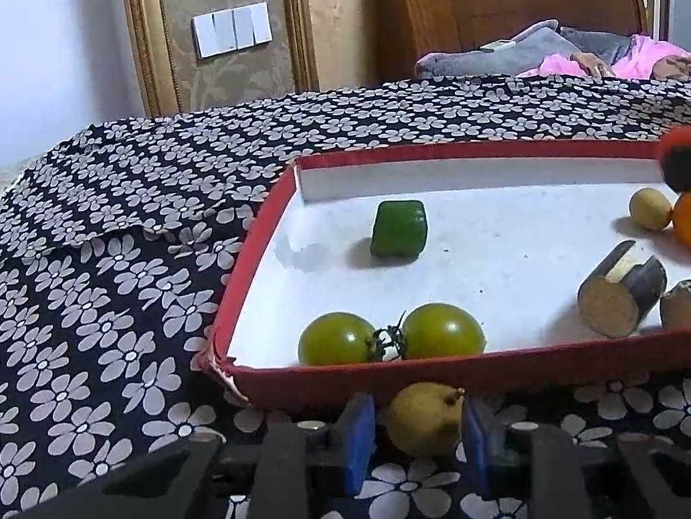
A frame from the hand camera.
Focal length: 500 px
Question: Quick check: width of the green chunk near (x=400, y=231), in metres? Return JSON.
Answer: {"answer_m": 0.030}

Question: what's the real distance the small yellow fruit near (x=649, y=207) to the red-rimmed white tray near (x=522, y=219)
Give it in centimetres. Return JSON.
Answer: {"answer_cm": 8.1}

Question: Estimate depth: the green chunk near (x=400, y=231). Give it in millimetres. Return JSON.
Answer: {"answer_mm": 271}

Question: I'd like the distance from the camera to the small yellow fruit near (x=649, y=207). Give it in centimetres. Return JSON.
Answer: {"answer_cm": 28.3}

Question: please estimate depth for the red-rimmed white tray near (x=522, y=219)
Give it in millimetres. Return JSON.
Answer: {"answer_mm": 310}

